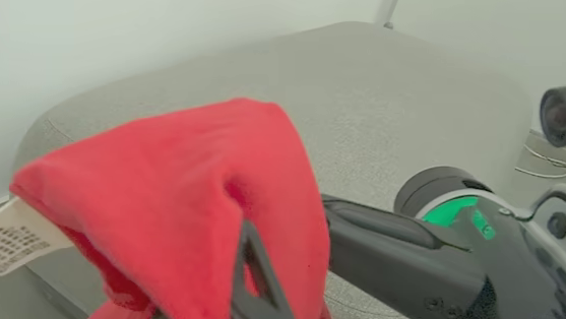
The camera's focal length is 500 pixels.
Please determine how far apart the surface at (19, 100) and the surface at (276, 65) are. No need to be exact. 39 centimetres.
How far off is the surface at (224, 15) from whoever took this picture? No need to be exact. 104 centimetres.
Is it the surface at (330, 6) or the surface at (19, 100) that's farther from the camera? The surface at (330, 6).
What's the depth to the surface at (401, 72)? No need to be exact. 91 centimetres.
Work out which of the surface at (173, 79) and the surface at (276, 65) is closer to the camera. The surface at (173, 79).
